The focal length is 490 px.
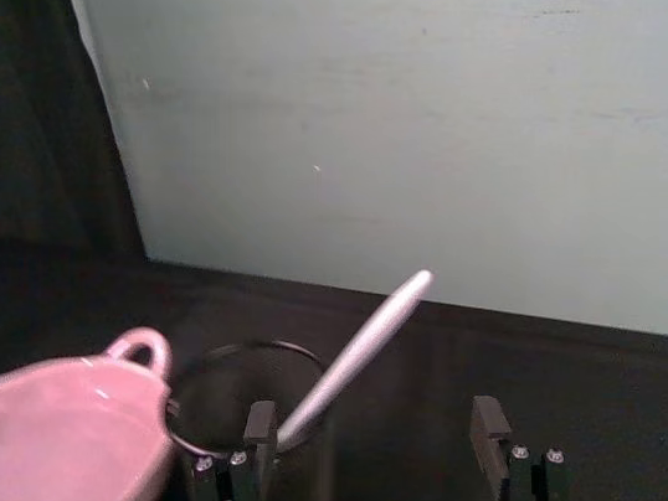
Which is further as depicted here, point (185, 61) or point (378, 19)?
point (185, 61)

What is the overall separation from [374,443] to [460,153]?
1.680ft

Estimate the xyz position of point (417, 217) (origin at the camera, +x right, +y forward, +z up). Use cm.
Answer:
(14.0, 81.6, 5.6)

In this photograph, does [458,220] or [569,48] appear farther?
[458,220]

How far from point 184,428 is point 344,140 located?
61.1cm

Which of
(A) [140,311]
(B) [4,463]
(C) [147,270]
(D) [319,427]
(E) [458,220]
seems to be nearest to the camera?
(D) [319,427]

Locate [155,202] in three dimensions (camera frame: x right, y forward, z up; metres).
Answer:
(-0.367, 1.009, 0.099)

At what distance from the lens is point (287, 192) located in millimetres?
883

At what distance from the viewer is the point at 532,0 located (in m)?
0.622

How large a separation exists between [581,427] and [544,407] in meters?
0.028

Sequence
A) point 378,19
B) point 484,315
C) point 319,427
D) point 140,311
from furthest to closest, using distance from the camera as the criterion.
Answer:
1. point 378,19
2. point 140,311
3. point 484,315
4. point 319,427

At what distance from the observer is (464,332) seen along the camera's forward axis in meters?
0.456

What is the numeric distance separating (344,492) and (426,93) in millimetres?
576

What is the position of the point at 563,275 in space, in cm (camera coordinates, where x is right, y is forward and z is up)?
(36.7, 77.6, -4.0)

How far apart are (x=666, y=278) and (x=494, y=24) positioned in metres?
0.455

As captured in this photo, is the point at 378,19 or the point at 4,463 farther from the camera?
the point at 378,19

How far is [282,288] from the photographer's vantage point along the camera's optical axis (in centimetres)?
54.2

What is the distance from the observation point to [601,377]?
15.48 inches

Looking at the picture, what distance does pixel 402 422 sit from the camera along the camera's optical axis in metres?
0.370

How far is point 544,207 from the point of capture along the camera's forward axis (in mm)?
737

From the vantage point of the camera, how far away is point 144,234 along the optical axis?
1.060 metres

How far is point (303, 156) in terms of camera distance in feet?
2.755

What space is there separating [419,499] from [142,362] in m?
0.272
